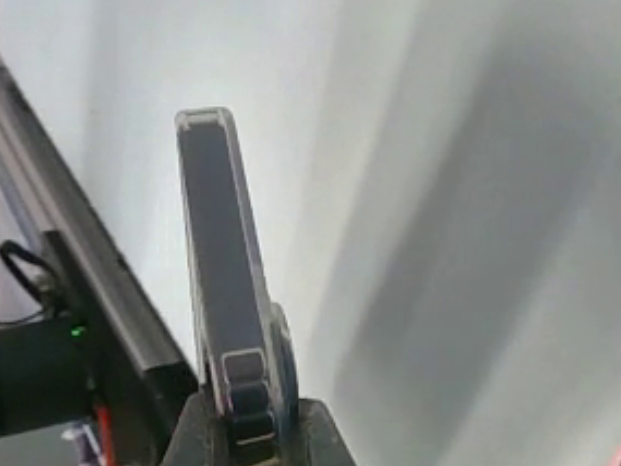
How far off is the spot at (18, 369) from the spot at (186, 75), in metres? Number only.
0.204

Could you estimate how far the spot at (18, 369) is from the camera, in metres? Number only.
0.459

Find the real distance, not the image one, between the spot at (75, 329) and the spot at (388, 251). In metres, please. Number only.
0.284

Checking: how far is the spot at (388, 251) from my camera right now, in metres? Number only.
0.252

